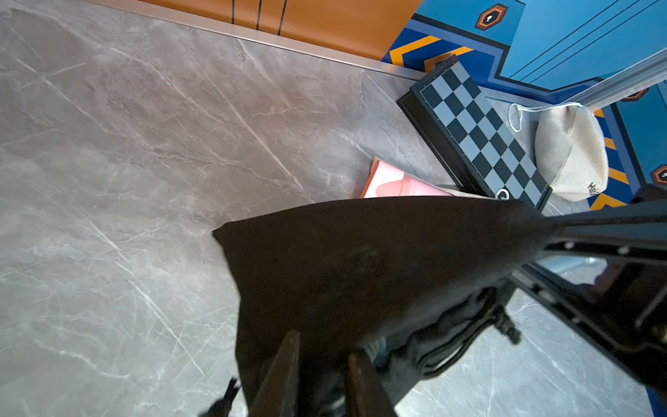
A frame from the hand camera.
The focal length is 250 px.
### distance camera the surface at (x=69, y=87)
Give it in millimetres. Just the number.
262

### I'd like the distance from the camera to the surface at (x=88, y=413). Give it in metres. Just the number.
0.218

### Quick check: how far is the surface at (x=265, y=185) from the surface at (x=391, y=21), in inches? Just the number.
13.1

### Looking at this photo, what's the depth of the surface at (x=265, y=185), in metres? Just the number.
0.325

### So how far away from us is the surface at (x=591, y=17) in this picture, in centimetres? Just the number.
45.2

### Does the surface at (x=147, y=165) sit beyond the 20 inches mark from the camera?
No

